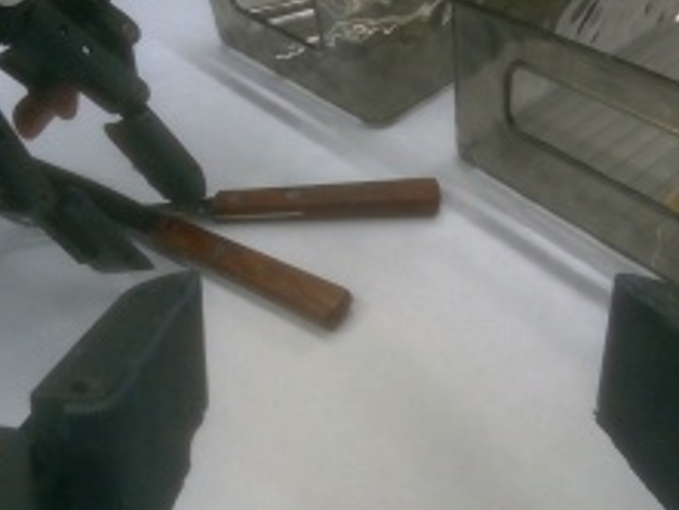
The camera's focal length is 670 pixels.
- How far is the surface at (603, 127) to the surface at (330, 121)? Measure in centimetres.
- I get 12.9 centimeters.
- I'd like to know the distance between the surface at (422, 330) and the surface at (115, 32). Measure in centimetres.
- They're about 15.6 centimeters apart.
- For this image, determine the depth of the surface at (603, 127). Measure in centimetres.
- Roughly 29.6 centimeters from the viewpoint.
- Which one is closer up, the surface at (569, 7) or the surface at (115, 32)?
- The surface at (115, 32), it seems.
